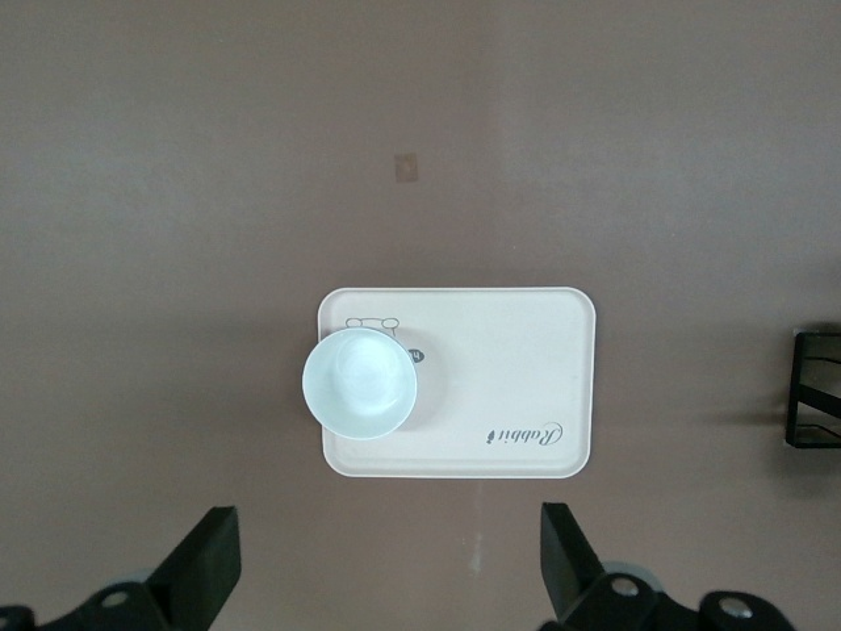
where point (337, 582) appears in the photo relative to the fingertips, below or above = Below.
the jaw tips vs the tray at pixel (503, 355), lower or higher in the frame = Lower.
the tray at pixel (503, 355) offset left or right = Right: 9.8cm.
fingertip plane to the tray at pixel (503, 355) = 40.8cm.
